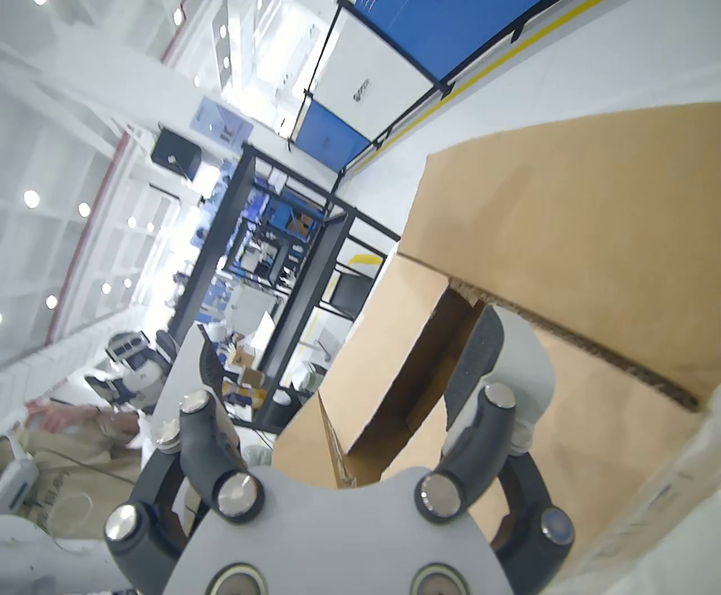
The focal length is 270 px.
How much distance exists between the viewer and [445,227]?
0.872ft

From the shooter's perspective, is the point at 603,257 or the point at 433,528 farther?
the point at 603,257

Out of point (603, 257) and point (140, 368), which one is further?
point (140, 368)

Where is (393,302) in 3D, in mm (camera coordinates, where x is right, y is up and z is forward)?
(38, -12, 324)

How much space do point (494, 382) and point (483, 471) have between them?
2.1 centimetres

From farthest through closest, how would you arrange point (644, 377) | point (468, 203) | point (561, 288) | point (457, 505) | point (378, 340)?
point (378, 340)
point (468, 203)
point (561, 288)
point (644, 377)
point (457, 505)

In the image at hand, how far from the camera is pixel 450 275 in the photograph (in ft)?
0.824

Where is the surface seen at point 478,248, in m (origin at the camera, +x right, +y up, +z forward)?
(0.095, 0.035, 0.220)

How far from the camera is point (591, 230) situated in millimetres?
141

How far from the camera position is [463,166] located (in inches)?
9.87

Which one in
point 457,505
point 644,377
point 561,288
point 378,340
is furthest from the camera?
point 378,340

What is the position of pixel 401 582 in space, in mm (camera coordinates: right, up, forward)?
(8, -55, 49)

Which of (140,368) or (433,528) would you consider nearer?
(433,528)

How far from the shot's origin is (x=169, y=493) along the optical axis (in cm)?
7.0

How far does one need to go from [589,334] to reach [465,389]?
10.4 centimetres

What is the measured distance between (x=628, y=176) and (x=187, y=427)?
0.207 m

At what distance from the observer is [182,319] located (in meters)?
0.698

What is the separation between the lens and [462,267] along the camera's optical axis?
236 millimetres

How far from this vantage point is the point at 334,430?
330mm

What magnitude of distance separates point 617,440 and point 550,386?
8.5 cm

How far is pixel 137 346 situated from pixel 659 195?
2.053 ft

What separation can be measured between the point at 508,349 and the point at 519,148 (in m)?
0.185

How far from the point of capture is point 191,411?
6.8 cm
